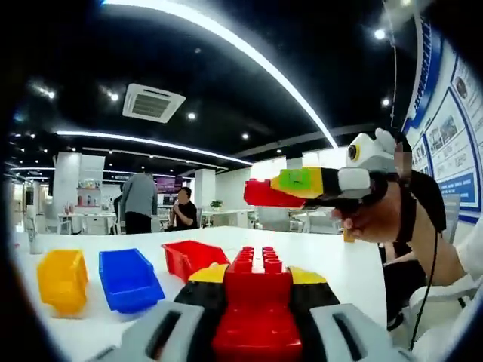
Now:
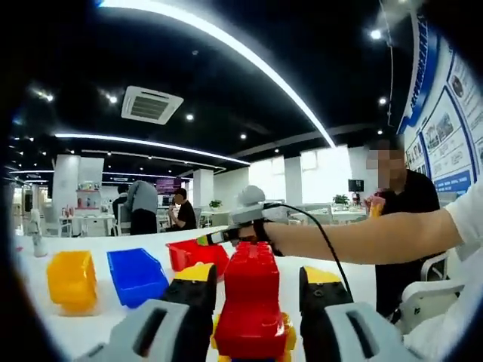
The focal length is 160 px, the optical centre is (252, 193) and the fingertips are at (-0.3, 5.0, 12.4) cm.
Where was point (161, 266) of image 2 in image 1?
[153, 269]
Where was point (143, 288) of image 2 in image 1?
[134, 292]
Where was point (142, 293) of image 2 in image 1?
[133, 297]
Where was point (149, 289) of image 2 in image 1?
[140, 293]
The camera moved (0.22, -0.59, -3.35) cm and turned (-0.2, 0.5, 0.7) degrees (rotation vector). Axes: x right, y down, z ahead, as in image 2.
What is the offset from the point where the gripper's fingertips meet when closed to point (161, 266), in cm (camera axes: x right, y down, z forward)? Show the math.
Match in image 1: (153, 269)
Lens distortion: too large to triangulate
Depth ≈ 26.3 cm
Right of the camera ≈ -18.7 cm
Down from the camera ≈ 15.0 cm
Offset = (right, down, depth) − fingertips = (-18.7, 15.0, 26.3) − (-0.3, 5.0, 12.4) = (-18.4, 10.0, 13.9) cm
Would the fingertips close on that exact spot? no
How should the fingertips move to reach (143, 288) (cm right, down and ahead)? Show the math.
Match in image 1: (134, 292)
Lens distortion: too large to triangulate
Depth ≈ 20.0 cm
Right of the camera ≈ -19.9 cm
Down from the camera ≈ 17.3 cm
Offset = (right, down, depth) − fingertips = (-19.9, 17.3, 20.0) − (-0.3, 5.0, 12.4) = (-19.6, 12.3, 7.6) cm
Would the fingertips close on that exact spot? no
